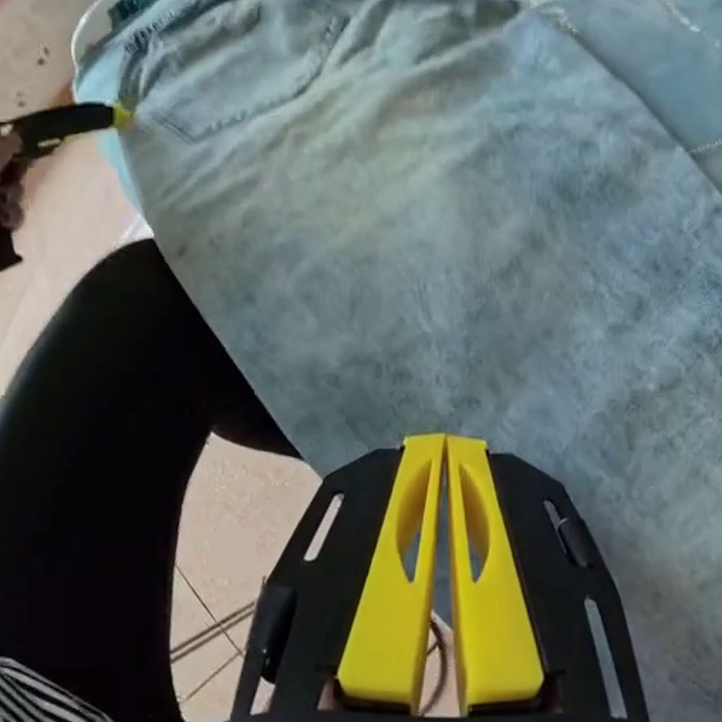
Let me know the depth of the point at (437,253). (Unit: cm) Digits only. 24.9
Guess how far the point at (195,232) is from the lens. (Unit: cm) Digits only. 31.8
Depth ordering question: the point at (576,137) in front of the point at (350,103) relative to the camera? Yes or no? yes
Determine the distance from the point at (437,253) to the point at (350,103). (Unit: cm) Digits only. 17.3
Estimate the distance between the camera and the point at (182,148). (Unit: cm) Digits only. 36.8
